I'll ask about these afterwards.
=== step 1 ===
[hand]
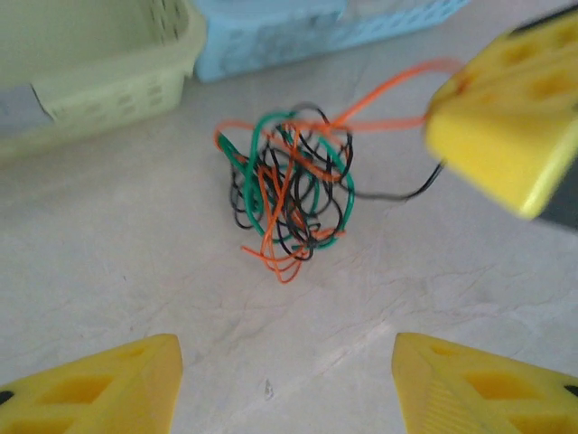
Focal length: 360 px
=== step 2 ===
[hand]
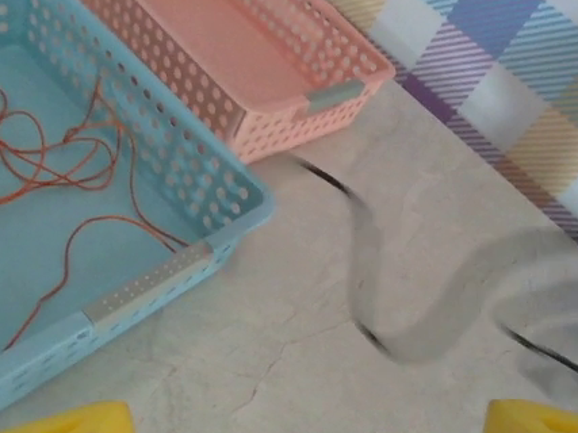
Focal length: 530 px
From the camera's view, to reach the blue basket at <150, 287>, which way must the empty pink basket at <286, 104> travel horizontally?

left

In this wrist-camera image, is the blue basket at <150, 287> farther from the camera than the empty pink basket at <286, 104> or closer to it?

closer

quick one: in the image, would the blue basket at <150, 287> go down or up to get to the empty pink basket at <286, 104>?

up

